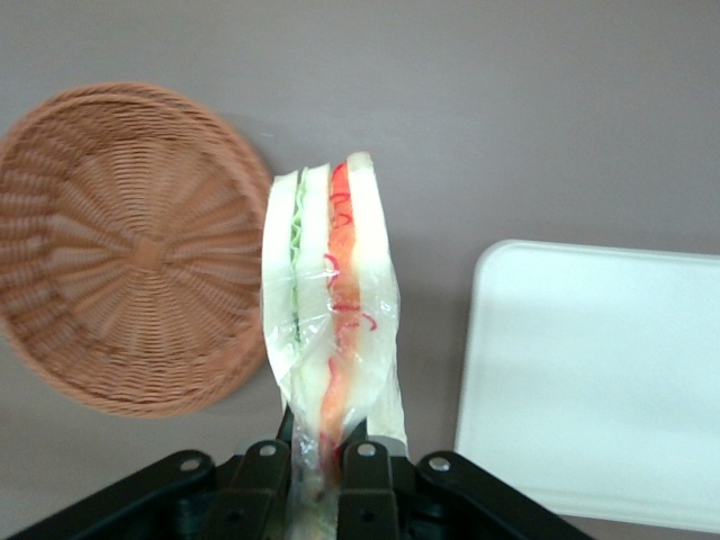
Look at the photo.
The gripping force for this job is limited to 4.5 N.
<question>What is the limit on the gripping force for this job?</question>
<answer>4.5 N</answer>
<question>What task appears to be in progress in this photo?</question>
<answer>The gripper appears to be picking up or moving a wrapped sandwich.</answer>
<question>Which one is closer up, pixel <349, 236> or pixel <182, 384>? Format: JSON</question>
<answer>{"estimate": "pixel <349, 236>"}</answer>
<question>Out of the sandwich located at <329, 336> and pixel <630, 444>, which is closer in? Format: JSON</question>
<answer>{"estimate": "sandwich located at <329, 336>"}</answer>
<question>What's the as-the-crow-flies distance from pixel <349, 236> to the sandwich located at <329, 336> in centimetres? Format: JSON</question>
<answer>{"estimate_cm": 3.9}</answer>
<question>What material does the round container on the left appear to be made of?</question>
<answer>It appears to be made of woven wicker or a similar material.</answer>
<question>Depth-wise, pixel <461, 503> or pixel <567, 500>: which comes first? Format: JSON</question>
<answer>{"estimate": "pixel <461, 503>"}</answer>
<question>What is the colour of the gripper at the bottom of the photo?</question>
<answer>Black</answer>
